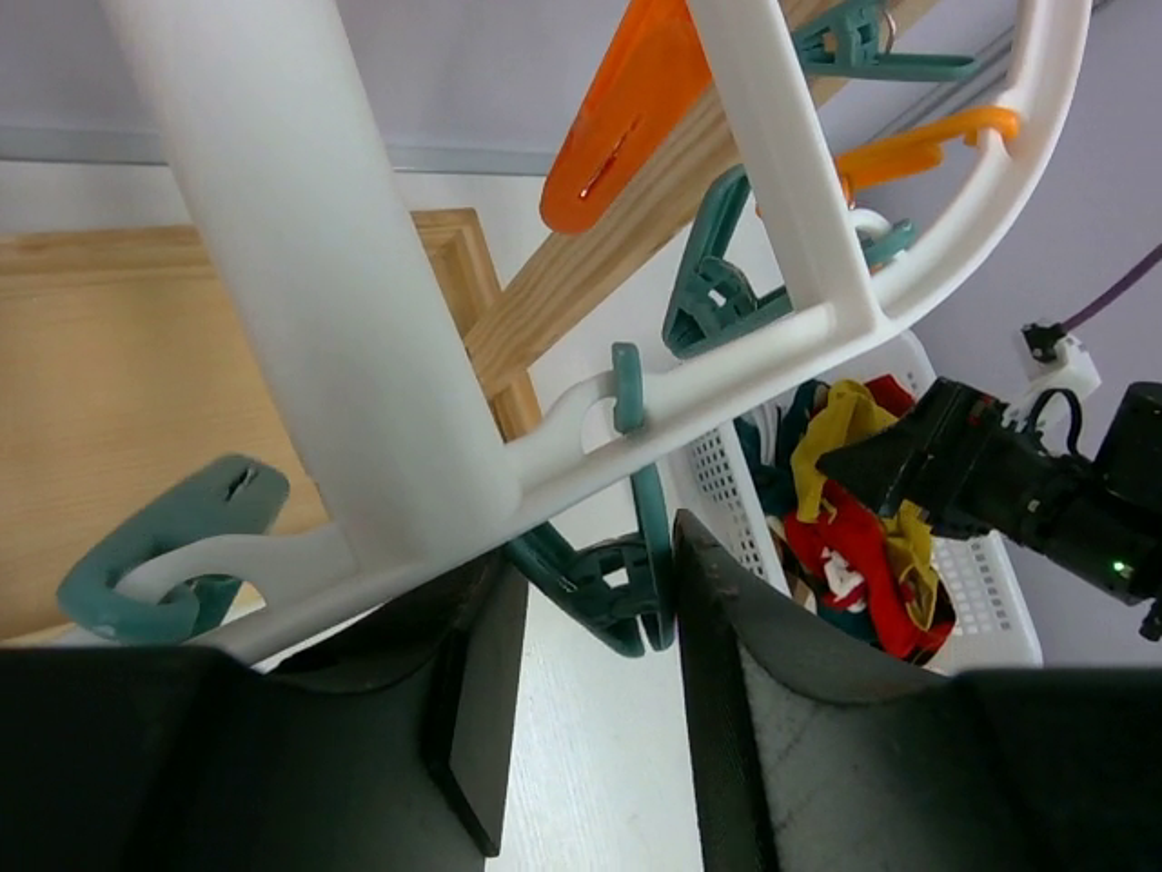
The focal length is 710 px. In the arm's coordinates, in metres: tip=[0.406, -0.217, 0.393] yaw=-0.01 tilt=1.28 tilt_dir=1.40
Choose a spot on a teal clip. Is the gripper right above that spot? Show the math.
Teal clip: pixel (571, 576)
Where the gripper would land: (594, 528)
Offset right in the image: about -0.011 m
Offset up in the image: about -0.013 m
Image right, in the arm's axes = (cos(yaw), sin(yaw)) = (cos(-0.01), sin(-0.01)) = (1.000, -0.010)
Image up, in the arm's axes = (-sin(yaw), cos(yaw)) = (0.010, 1.000)
Move = offset right * image right + offset up * image up = -0.011 * (1.000, -0.010) + (-0.013) * (0.010, 1.000) = (-0.011, -0.013) m
New position = tip + move = (0.406, -0.217) + (-0.011, -0.013) = (0.395, -0.230) m
Distance to move = sqrt((-0.011)^2 + (-0.013)^2) = 0.017 m
Lined up (within 0.02 m)? 0.017 < 0.02, so yes
